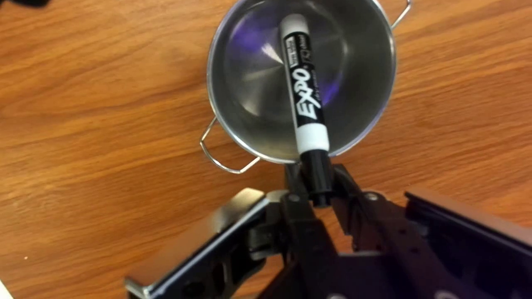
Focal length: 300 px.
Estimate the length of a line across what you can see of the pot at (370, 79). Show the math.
True span ≈ 9.5 cm
Opposite edges: (207, 81), (394, 81)
Apparent span = 394 - 207 = 187 px
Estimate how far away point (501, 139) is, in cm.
23.9
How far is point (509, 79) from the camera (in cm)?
22.2
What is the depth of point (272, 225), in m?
0.12
